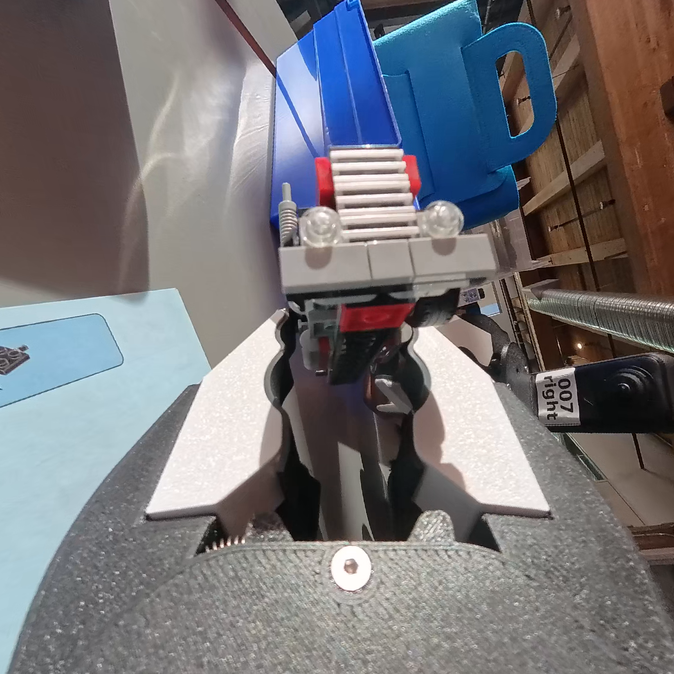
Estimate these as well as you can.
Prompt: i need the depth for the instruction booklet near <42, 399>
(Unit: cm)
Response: about 8.4 cm

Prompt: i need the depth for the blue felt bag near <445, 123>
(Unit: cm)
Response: about 52.0 cm

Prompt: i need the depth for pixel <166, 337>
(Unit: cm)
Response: about 12.5 cm

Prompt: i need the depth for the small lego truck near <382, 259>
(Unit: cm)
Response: about 6.3 cm

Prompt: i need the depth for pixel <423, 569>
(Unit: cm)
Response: about 4.9 cm

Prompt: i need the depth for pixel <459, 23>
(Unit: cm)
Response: about 49.9 cm

